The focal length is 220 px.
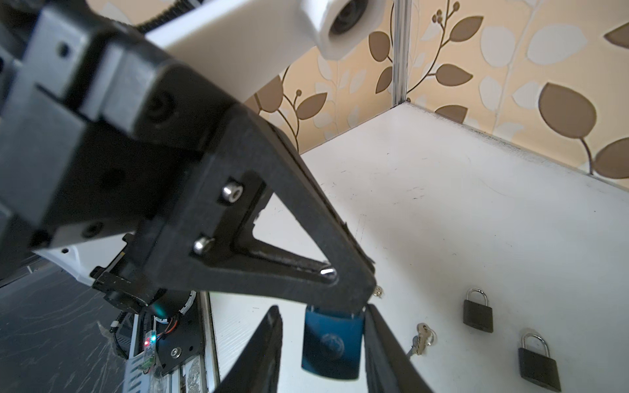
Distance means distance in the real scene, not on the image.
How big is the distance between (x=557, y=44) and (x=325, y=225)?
1.956 ft

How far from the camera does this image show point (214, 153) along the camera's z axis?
71 mm

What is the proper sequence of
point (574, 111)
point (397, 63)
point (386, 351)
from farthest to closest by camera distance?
point (397, 63) → point (574, 111) → point (386, 351)

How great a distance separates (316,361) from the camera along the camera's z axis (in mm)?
90

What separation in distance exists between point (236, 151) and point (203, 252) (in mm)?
37

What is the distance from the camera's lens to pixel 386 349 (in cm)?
6.8

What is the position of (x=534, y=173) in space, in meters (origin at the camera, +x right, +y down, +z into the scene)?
(0.427, -0.033, 0.444)

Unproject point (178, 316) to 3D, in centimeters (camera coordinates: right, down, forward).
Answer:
(-23.7, 19.3, 36.1)

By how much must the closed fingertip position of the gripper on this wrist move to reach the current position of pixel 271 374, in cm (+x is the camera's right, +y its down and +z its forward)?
(-1.7, 1.1, -1.6)

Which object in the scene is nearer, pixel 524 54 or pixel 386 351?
pixel 386 351

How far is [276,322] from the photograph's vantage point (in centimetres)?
8.3

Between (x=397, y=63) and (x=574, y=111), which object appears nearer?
(x=574, y=111)

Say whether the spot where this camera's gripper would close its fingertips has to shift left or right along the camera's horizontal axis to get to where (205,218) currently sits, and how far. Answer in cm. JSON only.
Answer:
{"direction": "left", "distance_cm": 3.9}

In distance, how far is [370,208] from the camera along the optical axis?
0.463 metres

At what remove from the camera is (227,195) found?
0.075 metres

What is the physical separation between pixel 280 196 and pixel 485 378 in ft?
1.117

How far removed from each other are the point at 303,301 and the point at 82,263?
0.322 m

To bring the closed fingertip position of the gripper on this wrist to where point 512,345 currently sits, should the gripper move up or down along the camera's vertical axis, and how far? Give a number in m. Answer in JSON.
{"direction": "down", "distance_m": 0.129}

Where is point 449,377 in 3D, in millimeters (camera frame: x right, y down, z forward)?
(152, 209, 264)

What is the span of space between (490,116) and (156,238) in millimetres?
707

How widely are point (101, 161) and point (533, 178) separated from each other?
607 millimetres

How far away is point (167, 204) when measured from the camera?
7.5 centimetres

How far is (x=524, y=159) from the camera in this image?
47.3cm

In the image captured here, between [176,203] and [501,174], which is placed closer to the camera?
[176,203]

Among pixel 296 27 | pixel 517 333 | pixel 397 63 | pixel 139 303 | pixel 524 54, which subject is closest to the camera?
pixel 296 27

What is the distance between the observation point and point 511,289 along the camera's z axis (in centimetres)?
31.4

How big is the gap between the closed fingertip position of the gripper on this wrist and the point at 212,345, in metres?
0.342
